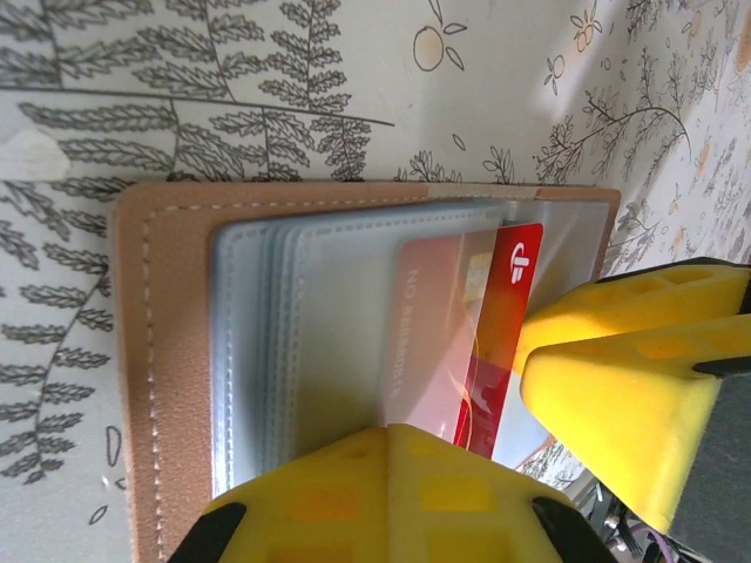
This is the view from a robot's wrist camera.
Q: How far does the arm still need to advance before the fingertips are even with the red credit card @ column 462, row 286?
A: About 17 millimetres, forward only.
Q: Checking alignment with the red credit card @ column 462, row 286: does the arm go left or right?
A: I'd say right.
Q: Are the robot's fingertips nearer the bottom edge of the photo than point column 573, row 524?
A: No.
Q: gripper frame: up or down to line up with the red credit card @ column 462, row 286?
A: You'd move up.
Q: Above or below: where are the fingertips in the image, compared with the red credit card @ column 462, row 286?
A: In the image, the fingertips are below the red credit card @ column 462, row 286.
